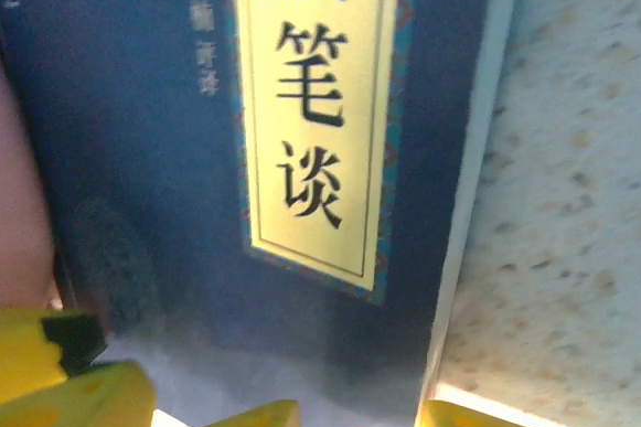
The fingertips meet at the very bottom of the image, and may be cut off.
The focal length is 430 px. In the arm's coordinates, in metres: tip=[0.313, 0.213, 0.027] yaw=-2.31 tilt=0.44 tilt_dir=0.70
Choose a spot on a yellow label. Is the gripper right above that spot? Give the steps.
Yellow label: at (320, 136)
Going straight down, the gripper lands at: (367, 407)
Error right in the picture ~ -0.008 m
Error up in the picture ~ 0.059 m
Picture right, in the arm's axes = (cos(yaw), sin(yaw)) = (cos(-2.31), sin(-2.31)) = (-0.674, -0.739)
Picture up, in the arm's axes = (-sin(yaw), cos(yaw)) = (0.739, -0.674)
Move = error right * picture right + error up * picture up = -0.008 * (-0.674, -0.739) + 0.059 * (0.739, -0.674) = (0.049, -0.034) m
Goal = tip + move = (0.313, 0.213) + (0.049, -0.034) = (0.362, 0.179) m
Distance to move = sqrt(0.049**2 + (-0.034)**2) = 0.060 m
Lined up (within 0.02 m)? 0.060 >= 0.02, so no
